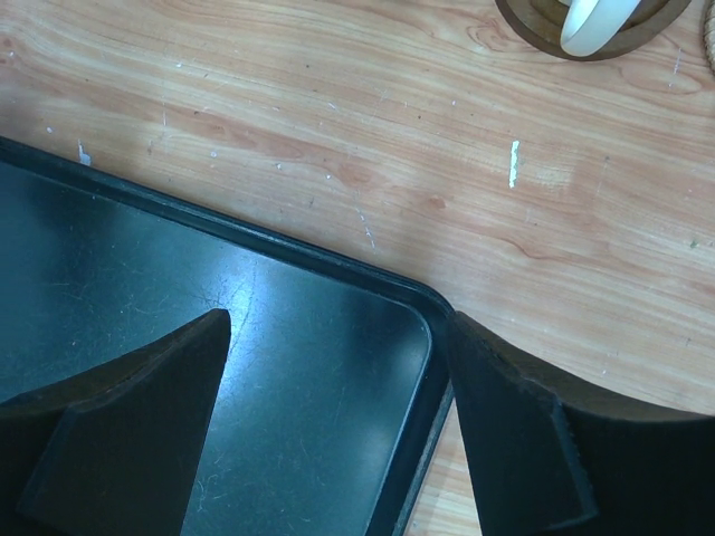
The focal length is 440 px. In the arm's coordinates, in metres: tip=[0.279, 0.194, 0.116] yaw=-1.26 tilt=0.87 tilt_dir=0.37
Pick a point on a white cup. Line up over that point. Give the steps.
White cup: at (594, 21)
Going straight down, the gripper lands at: (354, 300)
Error right in the image: about 0.102 m
Error up in the image: about 0.119 m
Image right, in the arm's axes = (cos(yaw), sin(yaw)) = (cos(-1.26), sin(-1.26)) = (0.306, -0.952)
Image up, in the arm's axes = (-sin(yaw), cos(yaw)) = (0.952, 0.306)
Move = error right * image right + error up * image up = 0.102 * (0.306, -0.952) + 0.119 * (0.952, 0.306) = (0.144, -0.061) m
Goal = tip + move = (0.279, 0.194) + (0.144, -0.061) = (0.423, 0.133) m
Length of the move = sqrt(0.144^2 + (-0.061)^2) = 0.156 m
Lined up before moving (within 0.02 m)? 0.156 >= 0.02, so no
